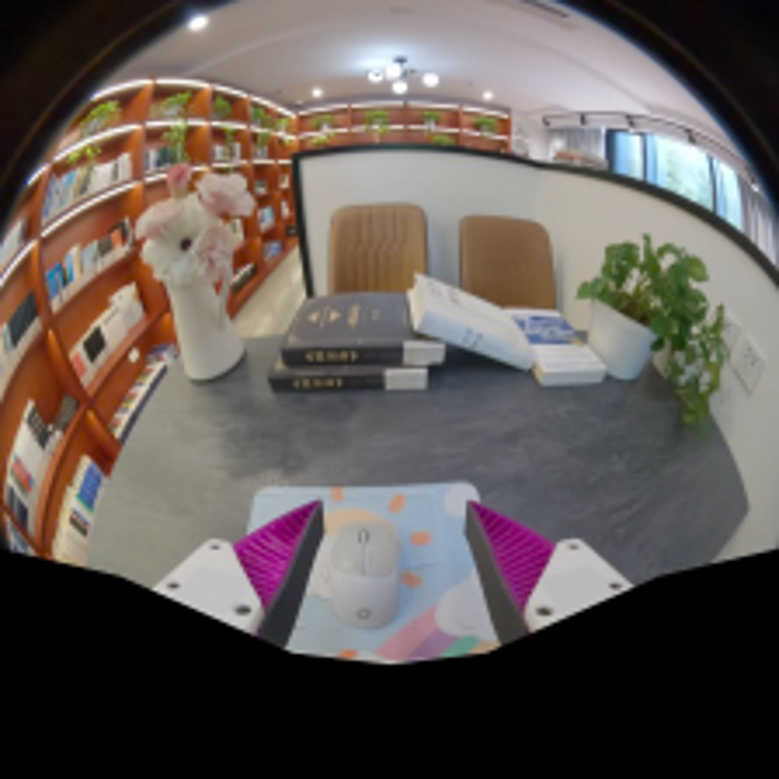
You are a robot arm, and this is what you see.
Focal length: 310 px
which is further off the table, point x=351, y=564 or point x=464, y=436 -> Point x=351, y=564 is higher.
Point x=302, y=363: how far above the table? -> Its height is 40 mm.
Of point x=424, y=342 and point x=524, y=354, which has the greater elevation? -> Point x=424, y=342 is higher.
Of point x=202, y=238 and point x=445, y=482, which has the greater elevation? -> Point x=202, y=238 is higher.
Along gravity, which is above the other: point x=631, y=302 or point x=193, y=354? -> It's point x=631, y=302.
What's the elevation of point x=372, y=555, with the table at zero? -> It's 28 mm up.
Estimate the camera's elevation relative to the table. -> The camera is at 296 mm.
